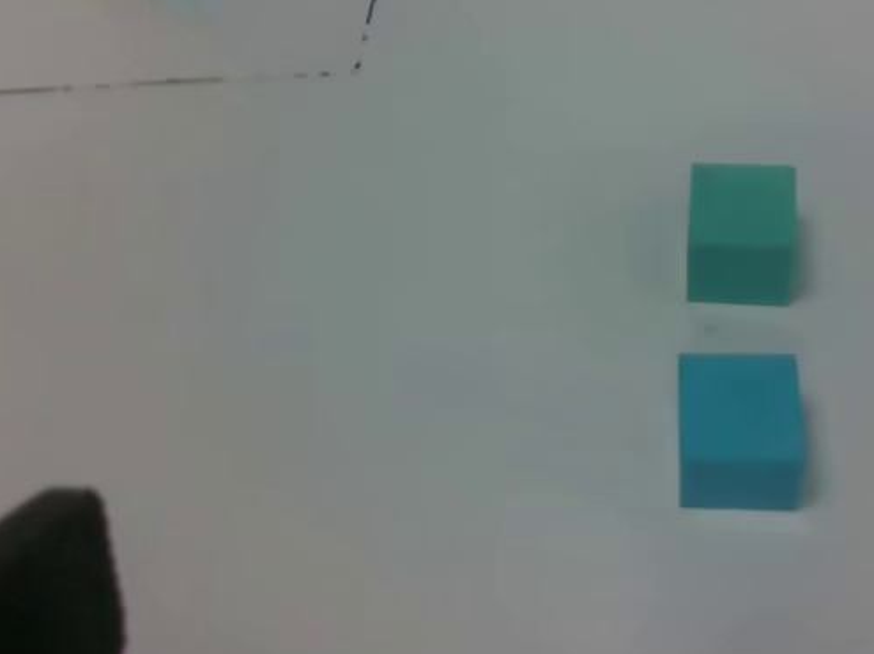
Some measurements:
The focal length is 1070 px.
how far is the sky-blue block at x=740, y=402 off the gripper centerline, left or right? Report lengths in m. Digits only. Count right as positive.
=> 0.080
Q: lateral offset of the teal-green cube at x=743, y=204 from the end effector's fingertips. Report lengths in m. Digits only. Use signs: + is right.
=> 0.095
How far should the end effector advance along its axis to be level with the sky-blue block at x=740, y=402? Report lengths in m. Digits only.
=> 0.209
